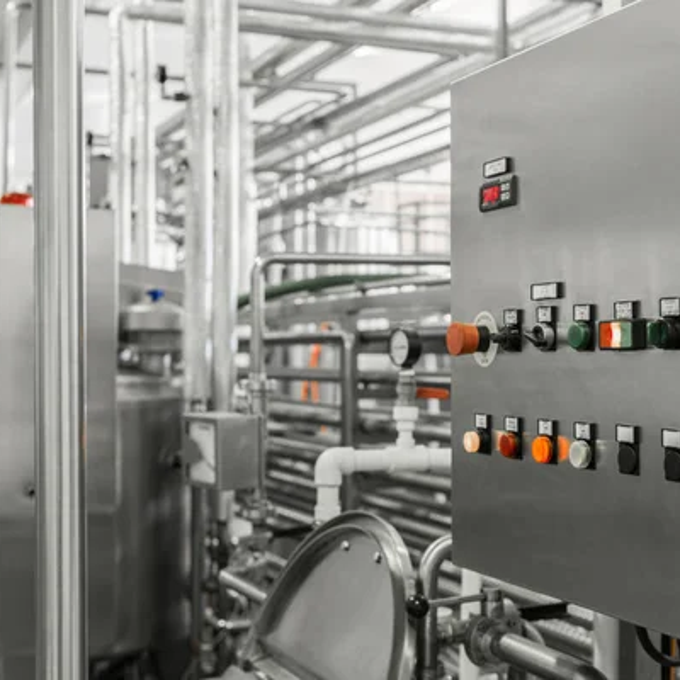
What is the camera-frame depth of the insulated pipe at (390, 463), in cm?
251.0
